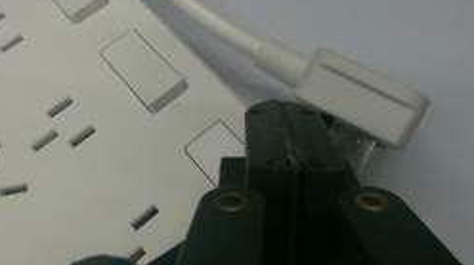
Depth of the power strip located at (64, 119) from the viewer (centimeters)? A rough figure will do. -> 13 cm.
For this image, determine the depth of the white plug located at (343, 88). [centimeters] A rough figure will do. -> 12 cm.
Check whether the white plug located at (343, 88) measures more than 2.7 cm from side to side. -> No.
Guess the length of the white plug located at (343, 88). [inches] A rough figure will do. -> 2 in.
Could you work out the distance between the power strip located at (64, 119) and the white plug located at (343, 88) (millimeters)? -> 84 mm.
